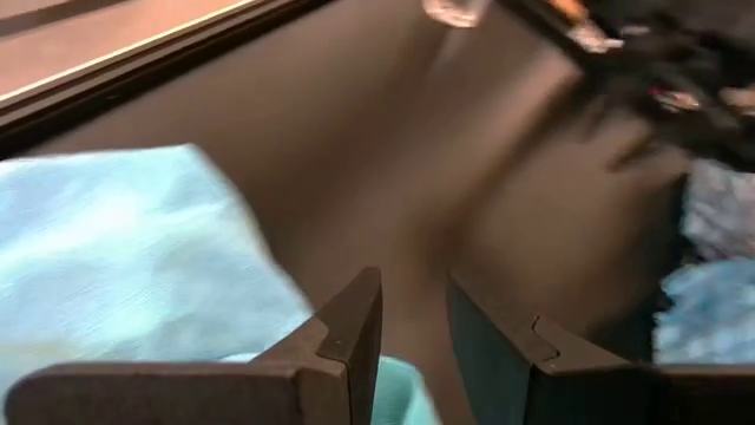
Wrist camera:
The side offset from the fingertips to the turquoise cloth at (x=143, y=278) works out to 140 millimeters left.
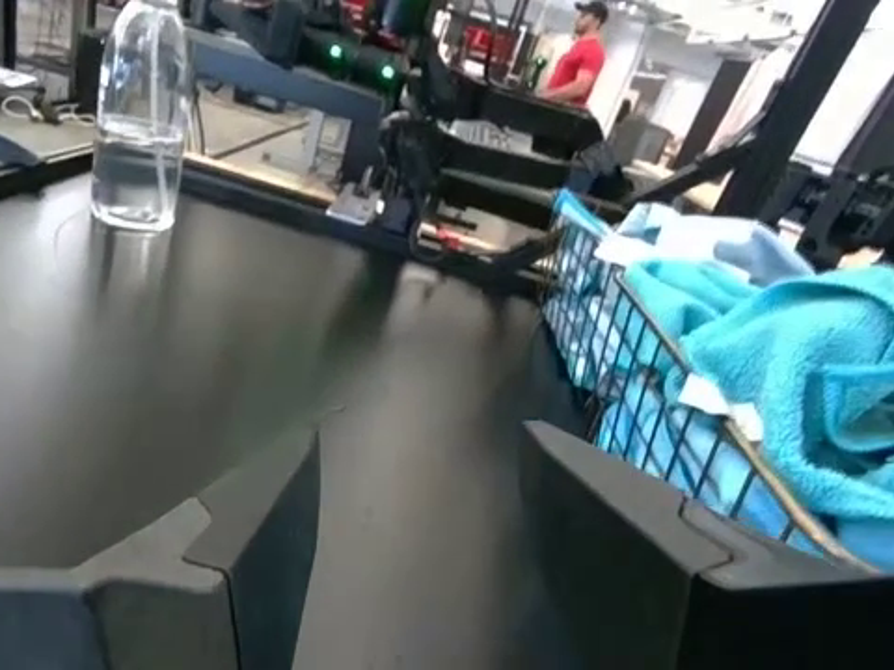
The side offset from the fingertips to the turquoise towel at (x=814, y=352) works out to 158 millimeters right.
